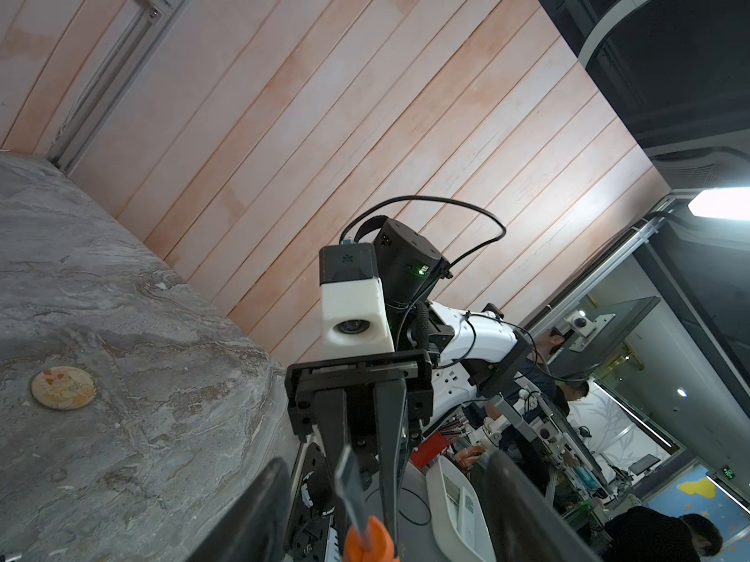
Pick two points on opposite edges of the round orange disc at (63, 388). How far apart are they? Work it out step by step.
Actual size ≈ 5.3 cm
Edges: (63, 366), (63, 410)
Size in the image = 410 - 366 = 44 px
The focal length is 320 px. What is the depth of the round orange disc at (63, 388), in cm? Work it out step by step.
Depth = focal length * actual size / size in the image = 320 * 5.3 / 44 = 38.5 cm
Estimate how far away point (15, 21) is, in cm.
47.0
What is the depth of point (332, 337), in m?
0.169
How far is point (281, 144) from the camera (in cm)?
70.6
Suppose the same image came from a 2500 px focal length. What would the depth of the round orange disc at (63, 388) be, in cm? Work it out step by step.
Depth = focal length * actual size / size in the image = 2500 * 5.3 / 44 = 301.1 cm
